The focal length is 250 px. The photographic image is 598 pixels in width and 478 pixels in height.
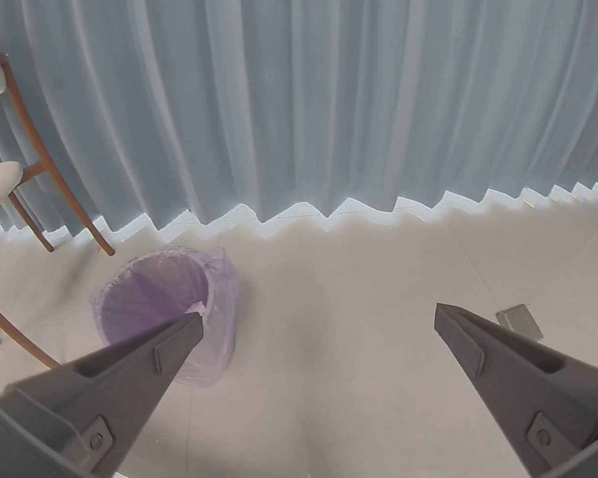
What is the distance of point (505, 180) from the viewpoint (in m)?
0.763

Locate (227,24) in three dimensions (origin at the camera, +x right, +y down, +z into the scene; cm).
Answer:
(-16.4, -44.0, 40.5)

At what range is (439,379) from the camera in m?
0.488

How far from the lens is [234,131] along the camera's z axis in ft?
2.194

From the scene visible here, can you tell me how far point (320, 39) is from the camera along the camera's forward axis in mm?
459

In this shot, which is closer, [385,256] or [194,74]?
[194,74]

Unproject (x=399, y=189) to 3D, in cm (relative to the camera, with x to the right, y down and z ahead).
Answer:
(32.2, -15.3, 75.8)

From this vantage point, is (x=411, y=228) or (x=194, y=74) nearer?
(x=194, y=74)

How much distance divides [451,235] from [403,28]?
2.117 feet

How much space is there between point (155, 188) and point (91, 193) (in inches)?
9.35

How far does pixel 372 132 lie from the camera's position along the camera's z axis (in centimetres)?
66.1

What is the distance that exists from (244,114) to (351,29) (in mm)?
330

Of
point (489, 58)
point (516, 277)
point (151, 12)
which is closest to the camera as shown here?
point (151, 12)

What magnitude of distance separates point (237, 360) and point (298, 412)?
180 mm

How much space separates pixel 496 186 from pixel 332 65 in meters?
0.783

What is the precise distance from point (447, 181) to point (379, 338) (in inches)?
21.63

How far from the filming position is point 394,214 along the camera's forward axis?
85.4cm

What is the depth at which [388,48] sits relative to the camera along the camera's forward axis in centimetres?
47.4

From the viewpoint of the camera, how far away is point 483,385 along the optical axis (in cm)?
6.8

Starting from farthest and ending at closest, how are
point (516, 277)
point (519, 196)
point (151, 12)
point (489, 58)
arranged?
point (519, 196) > point (516, 277) > point (489, 58) > point (151, 12)

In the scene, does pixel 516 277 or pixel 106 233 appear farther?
pixel 106 233

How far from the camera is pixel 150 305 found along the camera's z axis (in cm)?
50.3

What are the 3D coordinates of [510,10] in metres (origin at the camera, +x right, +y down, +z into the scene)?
(0.574, -0.593, 0.357)
